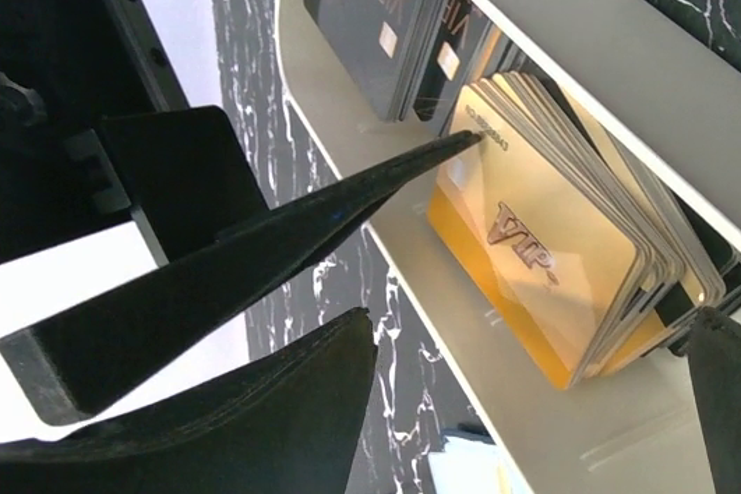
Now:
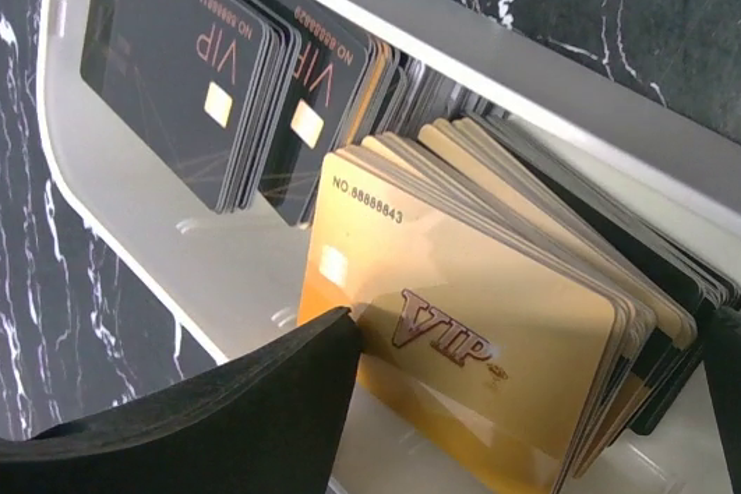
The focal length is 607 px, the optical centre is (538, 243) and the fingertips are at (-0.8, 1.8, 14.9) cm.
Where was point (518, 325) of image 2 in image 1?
[571, 247]
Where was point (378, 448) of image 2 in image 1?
[471, 315]
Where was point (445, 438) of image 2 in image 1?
[512, 318]
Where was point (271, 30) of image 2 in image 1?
out of view
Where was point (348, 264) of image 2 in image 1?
[467, 174]
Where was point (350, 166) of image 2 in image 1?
[478, 98]
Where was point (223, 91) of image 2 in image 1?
[392, 30]
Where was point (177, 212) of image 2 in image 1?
[358, 117]
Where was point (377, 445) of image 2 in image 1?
[470, 313]
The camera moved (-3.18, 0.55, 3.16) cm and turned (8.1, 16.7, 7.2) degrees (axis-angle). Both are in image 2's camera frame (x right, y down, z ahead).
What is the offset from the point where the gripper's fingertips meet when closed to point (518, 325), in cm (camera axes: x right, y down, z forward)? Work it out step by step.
In image 1: (571, 247)
Lens distortion: small
Without the rotation = (571, 247) rotated by (-8.1, -16.7, -7.2) degrees = (397, 342)
Disparity in x = 397 - 518 = -121 px
Pixels from centre = 397 - 538 = -141 px
Depth = (focal length · move right - pixels from centre · move ahead) / disparity = (607 · (-3.18) - (-141) · 3.16) / (-121) = (-1930.26 - (-445.56)) / (-121) = -1484.7 / (-121) = 12.3 cm
Right of the camera = (x - centre x) · depth / focal length = (518 - 538) · 12.3 / 607 = -0.4 cm
Down from the camera = (y - centre y) · depth / focal length = (325 - 243) · 12.3 / 607 = 1.7 cm
Offset = (right, down, depth) - fingertips = (-0.4, 1.7, 12.3) - (-0.8, 1.8, 14.9) = (0.4, -0.1, -2.6) cm
Would closing now pinch that exact spot? no
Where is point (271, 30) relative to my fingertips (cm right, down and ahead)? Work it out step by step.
In image 1: out of view, so can't triangulate
Depth by eye ≈ 14.7 cm
Right of the camera = (x - centre x) · depth / focal length = (271 - 538) · 14.7 / 607 = -6.5 cm
Down from the camera = (y - centre y) · depth / focal length = (30 - 243) · 14.7 / 607 = -5.2 cm
Offset = (right, down, depth) - fingertips = (-6.5, -5.2, 14.7) - (-0.8, 1.8, 14.9) = (-5.7, -7.0, -0.2) cm
Would closing now pinch that exact spot? no
